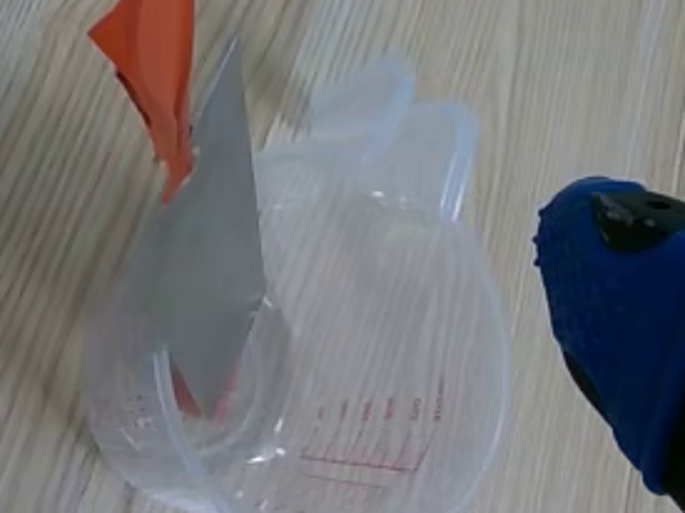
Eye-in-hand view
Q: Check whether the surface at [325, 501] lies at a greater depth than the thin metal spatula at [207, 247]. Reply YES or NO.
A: YES
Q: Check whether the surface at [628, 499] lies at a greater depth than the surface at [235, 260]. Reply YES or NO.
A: YES
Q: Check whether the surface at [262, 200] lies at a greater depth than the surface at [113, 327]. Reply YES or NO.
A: YES
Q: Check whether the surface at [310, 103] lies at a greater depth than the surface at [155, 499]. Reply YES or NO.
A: YES
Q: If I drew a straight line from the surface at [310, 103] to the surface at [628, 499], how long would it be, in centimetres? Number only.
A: 18.6
